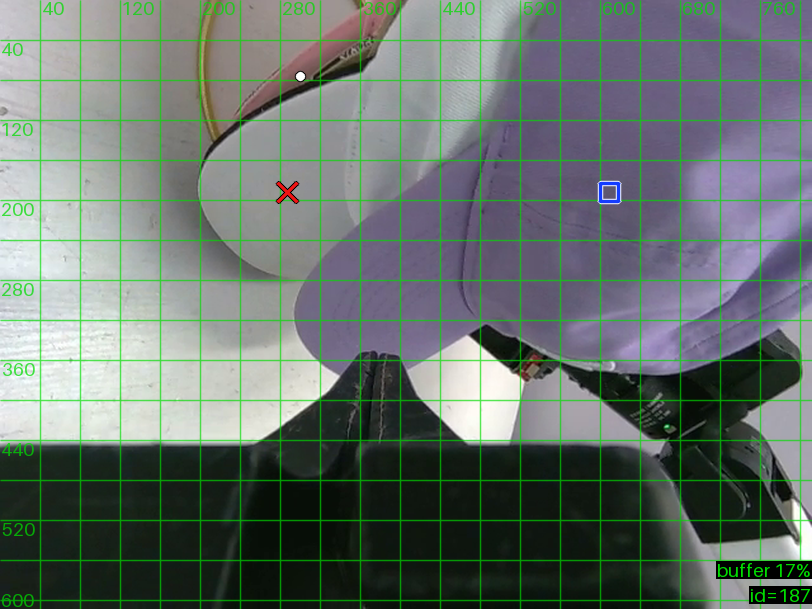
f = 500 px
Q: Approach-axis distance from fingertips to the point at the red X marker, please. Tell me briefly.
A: 0.090 m in the pointing direction.
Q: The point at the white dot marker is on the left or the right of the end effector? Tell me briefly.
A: Confirmed: left.
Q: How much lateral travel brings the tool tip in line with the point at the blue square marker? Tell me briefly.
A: From here, 0.062 m right.
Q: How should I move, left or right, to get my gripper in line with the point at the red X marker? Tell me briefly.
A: Left for the point at the red X marker.
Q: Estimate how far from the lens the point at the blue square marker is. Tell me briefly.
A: I'd say 0.132 m.
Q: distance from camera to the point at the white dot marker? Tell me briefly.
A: Roughly 0.181 m.
